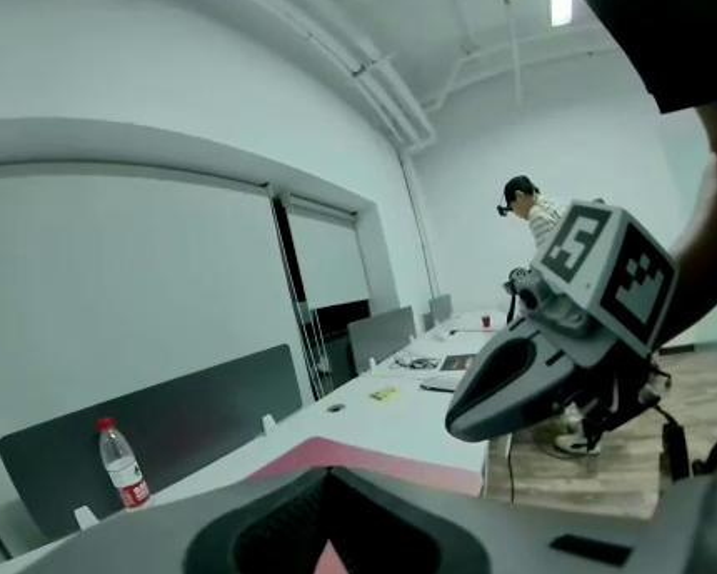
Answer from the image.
Of point (x=149, y=454) and point (x=472, y=194), the shallower in depth is point (x=149, y=454).
Between point (x=119, y=169) and point (x=287, y=199), the object deeper in the scene is point (x=287, y=199).
The distance between the lens and point (x=431, y=176) is 290 cm.
Point (x=431, y=176) and point (x=472, y=194) are 52 cm apart.
From the camera's viewpoint, the farther of point (x=377, y=176) and point (x=119, y=281) is point (x=377, y=176).
distance from point (x=149, y=454) to point (x=287, y=199) is roughly 127 cm
